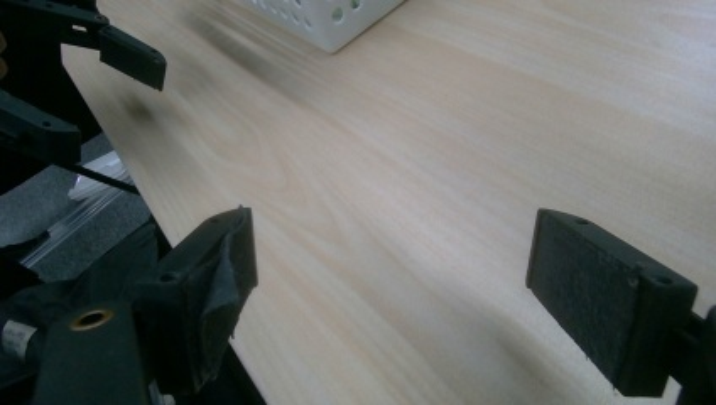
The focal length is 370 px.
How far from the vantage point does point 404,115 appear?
0.19m

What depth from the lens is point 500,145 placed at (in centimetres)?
16.6

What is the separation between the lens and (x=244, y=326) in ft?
0.50

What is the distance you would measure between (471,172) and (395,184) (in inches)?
1.35

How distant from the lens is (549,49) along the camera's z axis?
19.1 centimetres

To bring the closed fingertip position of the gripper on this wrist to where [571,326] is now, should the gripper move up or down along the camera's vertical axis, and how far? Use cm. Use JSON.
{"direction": "down", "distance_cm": 2.1}

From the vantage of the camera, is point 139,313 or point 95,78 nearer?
point 139,313

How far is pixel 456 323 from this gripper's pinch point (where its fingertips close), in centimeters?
4.8

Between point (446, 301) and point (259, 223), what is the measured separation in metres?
0.10

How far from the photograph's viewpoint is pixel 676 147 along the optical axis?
0.14m

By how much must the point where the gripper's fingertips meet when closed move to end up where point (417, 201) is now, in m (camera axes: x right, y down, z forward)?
(0.018, -0.007, 0.050)

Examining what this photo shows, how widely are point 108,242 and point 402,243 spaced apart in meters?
1.27

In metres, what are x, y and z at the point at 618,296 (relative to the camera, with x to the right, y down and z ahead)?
(0.049, 0.017, 0.068)

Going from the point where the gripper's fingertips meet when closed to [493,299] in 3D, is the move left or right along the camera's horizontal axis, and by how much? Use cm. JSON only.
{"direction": "right", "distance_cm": 4.0}

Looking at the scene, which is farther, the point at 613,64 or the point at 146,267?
the point at 146,267

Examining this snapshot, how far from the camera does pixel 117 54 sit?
0.23 metres

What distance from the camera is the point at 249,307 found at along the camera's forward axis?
15.7cm

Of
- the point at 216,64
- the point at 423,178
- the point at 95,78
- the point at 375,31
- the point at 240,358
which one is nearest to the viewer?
the point at 240,358

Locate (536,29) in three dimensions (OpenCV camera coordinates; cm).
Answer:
(9.9, -9.6, 20.2)

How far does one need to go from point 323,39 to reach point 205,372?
0.21 meters

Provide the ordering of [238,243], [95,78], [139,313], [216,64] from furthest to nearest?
[95,78], [216,64], [238,243], [139,313]

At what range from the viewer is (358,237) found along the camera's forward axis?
16.1 centimetres

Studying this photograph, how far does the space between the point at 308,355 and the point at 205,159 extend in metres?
0.14

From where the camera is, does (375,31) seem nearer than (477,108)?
No

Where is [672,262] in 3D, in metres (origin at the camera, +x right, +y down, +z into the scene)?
(0.105, 0.020, 0.122)

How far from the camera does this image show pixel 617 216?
13.5 centimetres
